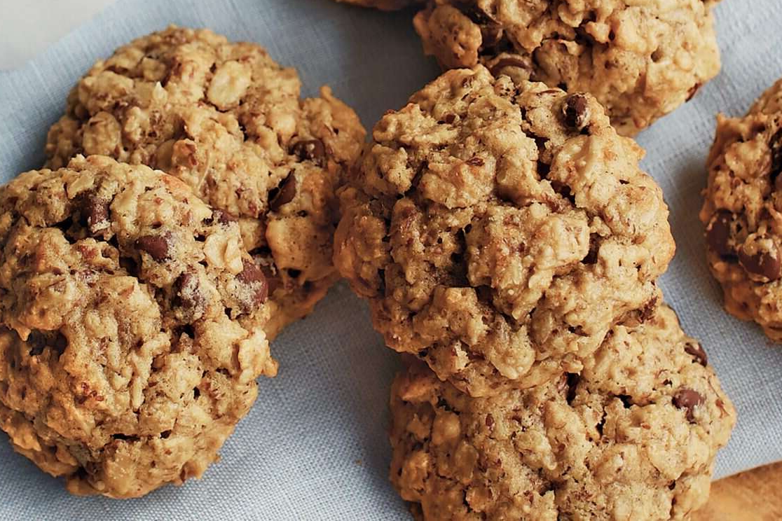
Input: Taking depth into account, what's the distance between the chocolate chip cookie near [500, 230] and point [151, 342]?
Output: approx. 6.2 centimeters
Input: Taking depth into account, what's the distance between point [232, 86] and point [214, 116]?
Output: approx. 0.8 centimeters
Input: Report the depth value at point [232, 86].
Output: approx. 39.7 centimeters
Input: How far is the chocolate chip cookie near [500, 230] from where the picture was taken?
Output: approx. 35.9 centimeters
Input: Depth estimate for point [578, 57], please.
Output: approx. 38.8 centimeters
Input: Give the depth of point [214, 116] relative to the camera.
Output: approx. 39.2 centimeters
Input: Could you estimate how far point [151, 342] is from the camera?
Output: approx. 36.3 centimeters
